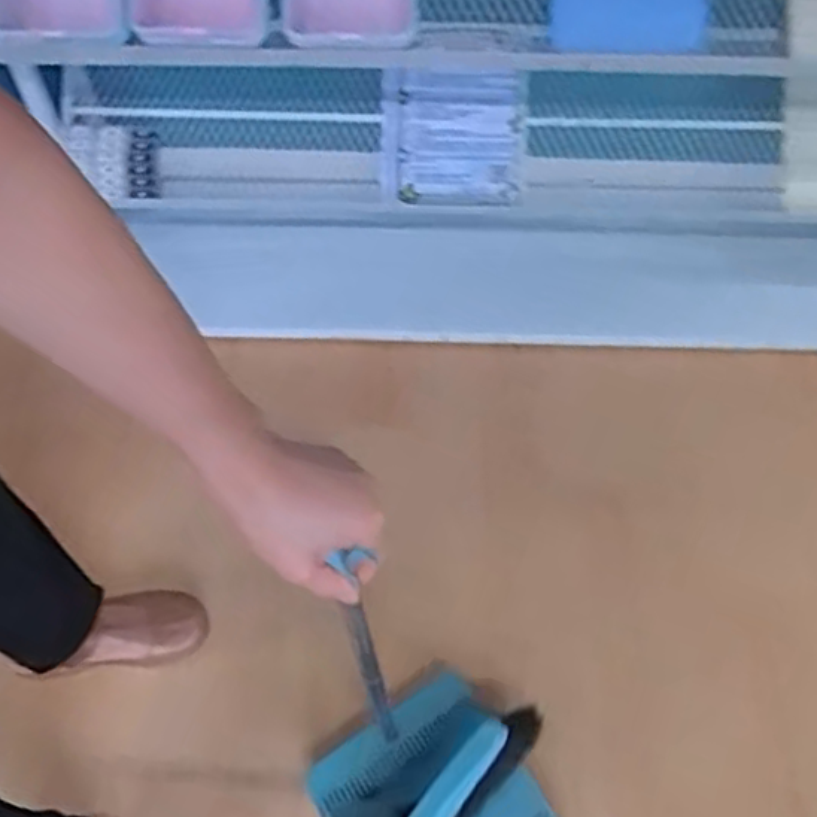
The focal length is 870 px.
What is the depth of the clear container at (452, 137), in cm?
135.2
